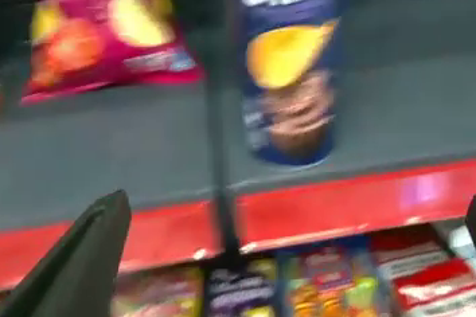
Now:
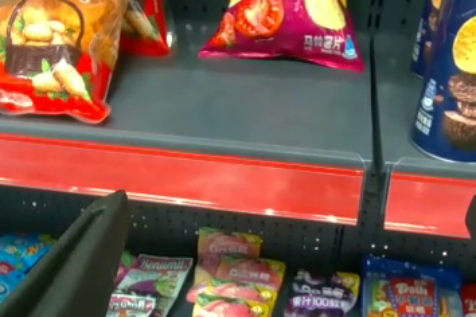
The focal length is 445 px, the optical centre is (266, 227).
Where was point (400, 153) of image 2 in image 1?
[241, 172]
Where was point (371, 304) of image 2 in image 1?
[288, 284]
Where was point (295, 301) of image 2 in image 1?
[216, 303]
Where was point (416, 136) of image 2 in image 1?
[254, 149]
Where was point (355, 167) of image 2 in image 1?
[198, 200]
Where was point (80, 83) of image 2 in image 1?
out of view
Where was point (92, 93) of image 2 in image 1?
out of view
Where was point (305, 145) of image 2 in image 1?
[145, 190]
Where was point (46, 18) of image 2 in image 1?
out of view
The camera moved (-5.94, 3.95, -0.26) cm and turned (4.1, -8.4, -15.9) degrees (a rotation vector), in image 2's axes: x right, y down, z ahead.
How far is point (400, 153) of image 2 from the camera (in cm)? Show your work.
In image 1: (241, 172)
Lens distortion: small
Corrected for the turn = (241, 172) rotated by (-4.1, 8.4, 15.9) degrees = (317, 208)
Shift in x = 317 − 400 = -83 px
Pixels from centre = 317 − 266 = 51 px
Depth = (focal length × move right − pixels from centre × move ahead) ÷ shift = (445 × (-5.94) − 51 × (-0.26)) ÷ (-83) = (-2643.3 − (-13.26)) ÷ (-83) = -2630.04 ÷ (-83) = 31.7 cm
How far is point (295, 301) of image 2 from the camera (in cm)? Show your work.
In image 1: (216, 303)
Lens distortion: small
Corrected for the turn = (216, 303) rotated by (-4.1, 8.4, 15.9) degrees = (257, 327)
Shift in x = 257 − 295 = -38 px
Pixels from centre = 257 − 266 = -9 px
Depth = (focal length × move right − pixels from centre × move ahead) ÷ shift = (445 × (-5.94) − (-9) × (-0.26)) ÷ (-38) = (-2643.3 − 2.34) ÷ (-38) = -2645.64 ÷ (-38) = 69.6 cm
